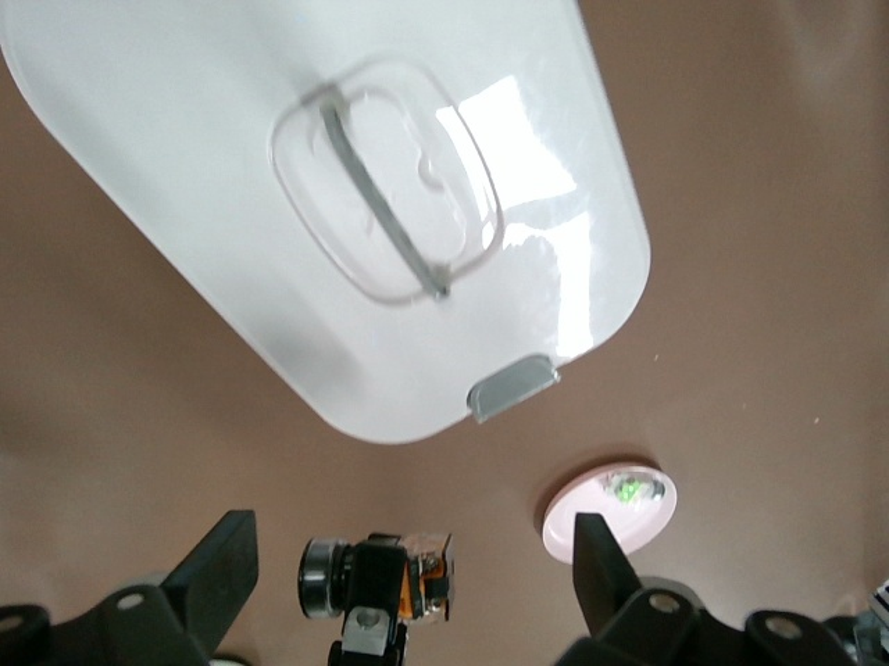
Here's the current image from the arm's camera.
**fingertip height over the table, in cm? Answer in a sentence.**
I'd estimate 32 cm.

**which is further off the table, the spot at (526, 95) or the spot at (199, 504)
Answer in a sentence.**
The spot at (526, 95) is higher.

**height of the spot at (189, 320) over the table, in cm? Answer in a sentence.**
Its height is 0 cm.

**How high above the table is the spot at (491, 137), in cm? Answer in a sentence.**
Its height is 15 cm.

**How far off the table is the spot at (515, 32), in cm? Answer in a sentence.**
It's 15 cm up.

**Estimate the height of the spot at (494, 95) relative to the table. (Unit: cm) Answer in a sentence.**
It's 15 cm up.

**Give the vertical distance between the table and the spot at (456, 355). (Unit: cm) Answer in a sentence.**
It's 15 cm up.

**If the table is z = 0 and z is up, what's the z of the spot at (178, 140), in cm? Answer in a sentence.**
It's 15 cm up.

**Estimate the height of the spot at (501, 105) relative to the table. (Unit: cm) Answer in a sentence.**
Its height is 15 cm.

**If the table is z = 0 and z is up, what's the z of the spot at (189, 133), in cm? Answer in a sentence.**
It's 15 cm up.

